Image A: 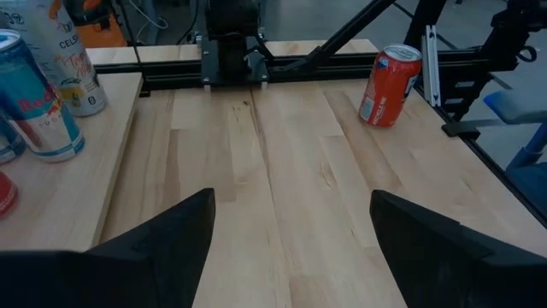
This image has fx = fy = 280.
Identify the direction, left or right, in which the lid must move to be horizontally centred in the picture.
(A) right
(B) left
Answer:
B
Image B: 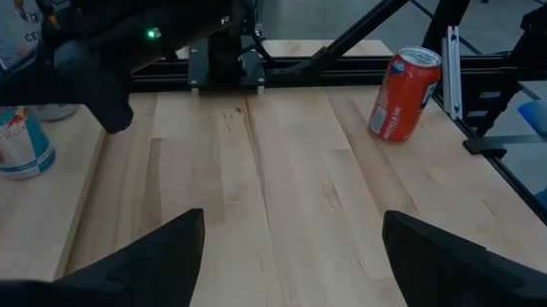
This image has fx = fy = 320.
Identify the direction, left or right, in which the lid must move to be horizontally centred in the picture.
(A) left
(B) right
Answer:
A
